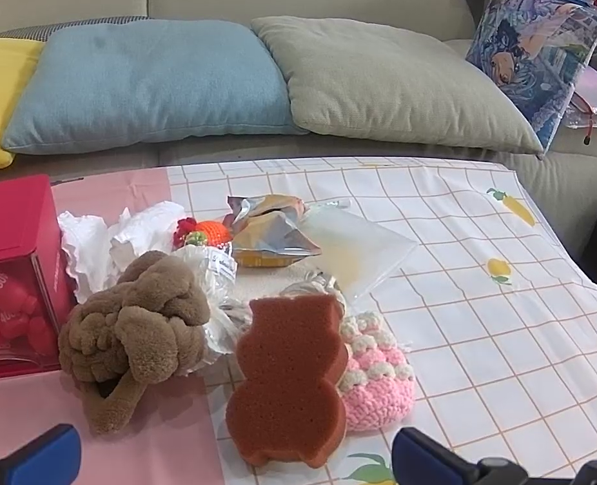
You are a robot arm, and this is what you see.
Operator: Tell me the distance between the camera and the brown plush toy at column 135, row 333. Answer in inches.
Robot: 10.8 inches
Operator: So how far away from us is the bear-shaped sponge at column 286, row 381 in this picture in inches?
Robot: 11.9 inches
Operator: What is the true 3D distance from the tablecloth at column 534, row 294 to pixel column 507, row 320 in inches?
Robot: 2.7 inches
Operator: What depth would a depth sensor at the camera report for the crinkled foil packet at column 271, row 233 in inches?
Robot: 17.1 inches
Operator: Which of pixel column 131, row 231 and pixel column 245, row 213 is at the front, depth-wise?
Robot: pixel column 131, row 231
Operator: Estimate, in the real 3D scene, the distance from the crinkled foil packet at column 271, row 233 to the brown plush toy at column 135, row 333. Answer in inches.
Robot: 7.3 inches
